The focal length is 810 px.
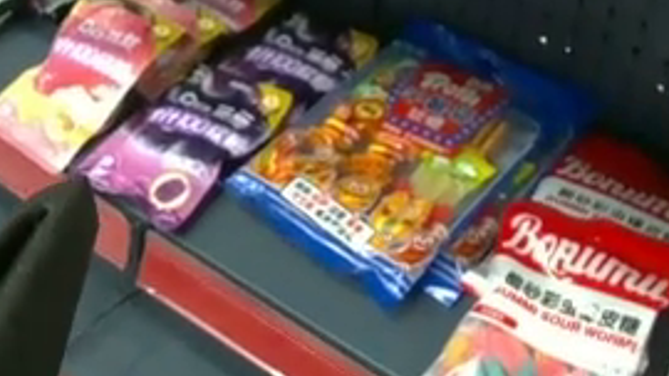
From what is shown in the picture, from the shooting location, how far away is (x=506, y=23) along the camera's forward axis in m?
0.661

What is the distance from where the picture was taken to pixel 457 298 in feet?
1.788

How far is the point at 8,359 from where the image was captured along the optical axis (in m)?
0.093

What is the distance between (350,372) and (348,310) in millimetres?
44

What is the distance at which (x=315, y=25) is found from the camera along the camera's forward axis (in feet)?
2.428

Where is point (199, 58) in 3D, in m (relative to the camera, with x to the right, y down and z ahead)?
(-0.117, -0.113, 0.724)

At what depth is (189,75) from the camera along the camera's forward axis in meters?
0.720

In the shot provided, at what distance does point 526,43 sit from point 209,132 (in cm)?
26.3

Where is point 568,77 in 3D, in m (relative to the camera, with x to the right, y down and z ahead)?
(0.188, -0.087, 0.655)

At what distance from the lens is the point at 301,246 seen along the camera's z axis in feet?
1.880

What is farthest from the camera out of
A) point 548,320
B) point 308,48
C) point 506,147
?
point 308,48

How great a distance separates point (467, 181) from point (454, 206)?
24 millimetres

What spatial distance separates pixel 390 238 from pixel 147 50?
11.11 inches

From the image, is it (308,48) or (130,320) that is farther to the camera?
(130,320)

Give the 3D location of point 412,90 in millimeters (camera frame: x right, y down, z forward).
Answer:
(62, -75, 640)

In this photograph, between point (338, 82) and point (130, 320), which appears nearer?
point (338, 82)

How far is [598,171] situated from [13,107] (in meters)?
0.479

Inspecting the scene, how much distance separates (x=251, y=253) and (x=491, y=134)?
0.198 m

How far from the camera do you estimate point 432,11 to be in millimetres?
702

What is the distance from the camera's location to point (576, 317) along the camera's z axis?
49.4 cm

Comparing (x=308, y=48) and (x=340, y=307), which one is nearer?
(x=340, y=307)

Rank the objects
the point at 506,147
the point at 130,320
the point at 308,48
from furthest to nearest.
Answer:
the point at 130,320 → the point at 308,48 → the point at 506,147

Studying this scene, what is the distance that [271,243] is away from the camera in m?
0.585
